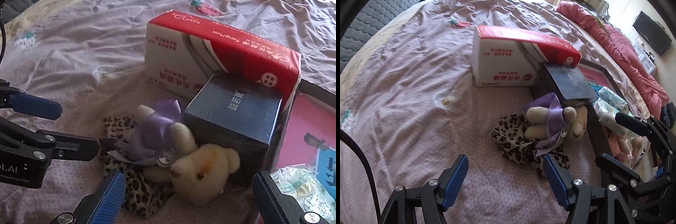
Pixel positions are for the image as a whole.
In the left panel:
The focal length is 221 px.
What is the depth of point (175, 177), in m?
0.17
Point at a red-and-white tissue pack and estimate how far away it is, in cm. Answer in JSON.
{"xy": [213, 57], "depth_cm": 22.3}
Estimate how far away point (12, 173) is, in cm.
8.5
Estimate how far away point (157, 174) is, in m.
0.18
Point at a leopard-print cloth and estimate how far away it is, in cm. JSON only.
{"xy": [138, 192], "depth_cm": 17.4}
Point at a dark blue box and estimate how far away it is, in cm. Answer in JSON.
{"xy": [234, 121], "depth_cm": 17.5}
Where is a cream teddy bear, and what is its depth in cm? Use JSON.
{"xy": [195, 168], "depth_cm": 16.6}
